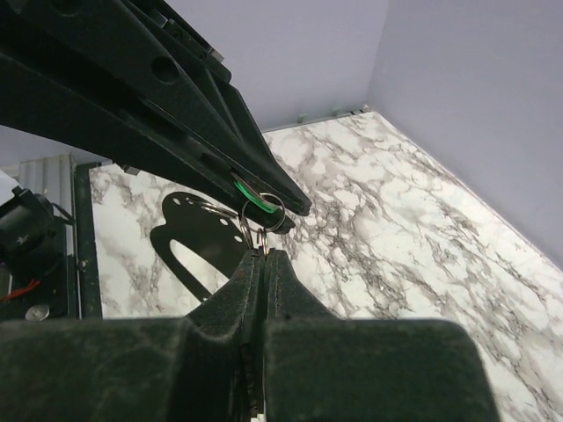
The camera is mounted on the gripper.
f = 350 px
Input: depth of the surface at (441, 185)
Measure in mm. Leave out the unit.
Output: 720
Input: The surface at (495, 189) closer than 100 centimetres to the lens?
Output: Yes.
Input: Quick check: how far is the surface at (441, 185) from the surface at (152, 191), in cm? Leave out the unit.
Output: 58.6
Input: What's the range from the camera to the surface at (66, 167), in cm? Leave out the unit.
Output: 70.0
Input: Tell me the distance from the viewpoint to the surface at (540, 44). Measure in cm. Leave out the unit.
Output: 53.1
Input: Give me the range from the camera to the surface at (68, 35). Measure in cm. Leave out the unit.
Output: 10.1
